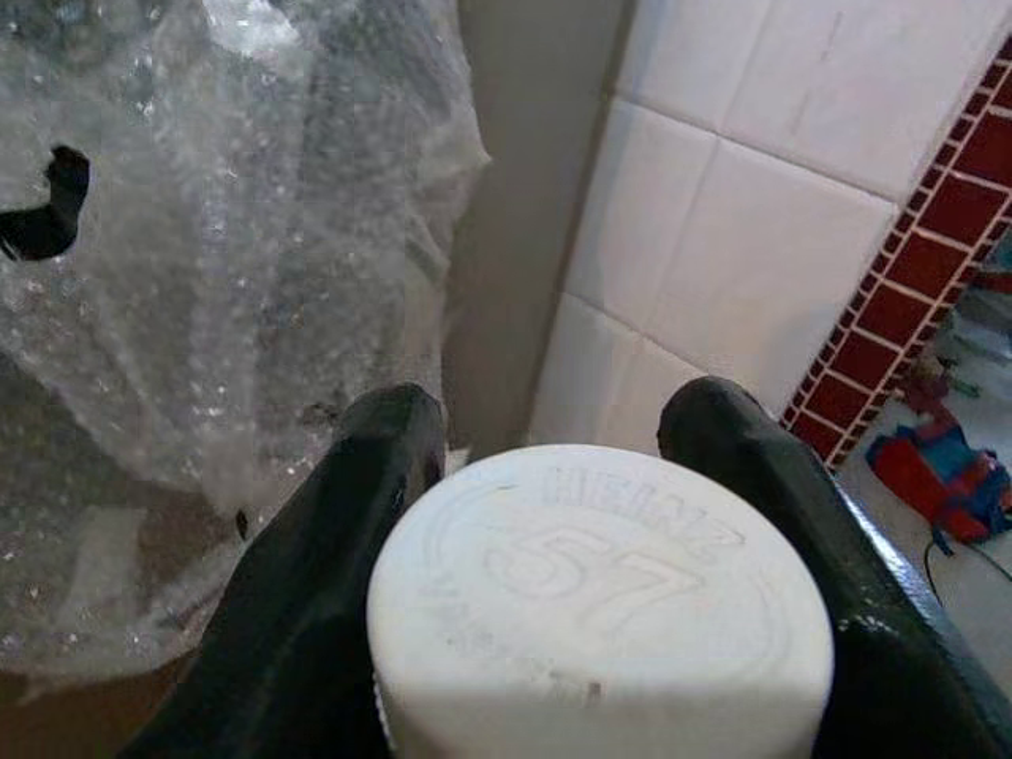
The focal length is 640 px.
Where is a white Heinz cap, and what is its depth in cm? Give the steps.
Pixel: (585, 601)
Edges: (369, 602), (821, 602)
Size in pixels = 821 - 369 = 452 px
True size ≈ 4.0 cm
Distance = focal length · true size / size in pixels = 640 · 4.0 / 452 = 5.7 cm
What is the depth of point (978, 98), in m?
0.482
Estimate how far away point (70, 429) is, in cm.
28.7
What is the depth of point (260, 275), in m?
0.273
